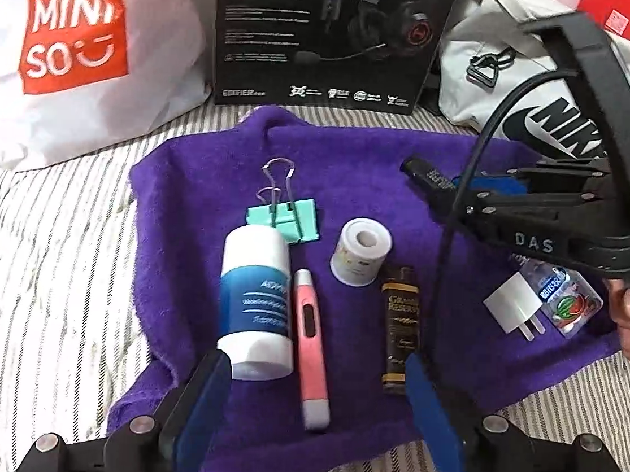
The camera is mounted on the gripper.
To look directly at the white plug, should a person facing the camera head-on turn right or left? left
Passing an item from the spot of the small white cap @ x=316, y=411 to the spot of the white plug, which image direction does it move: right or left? right
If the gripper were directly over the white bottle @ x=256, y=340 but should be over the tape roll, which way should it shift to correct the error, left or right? right
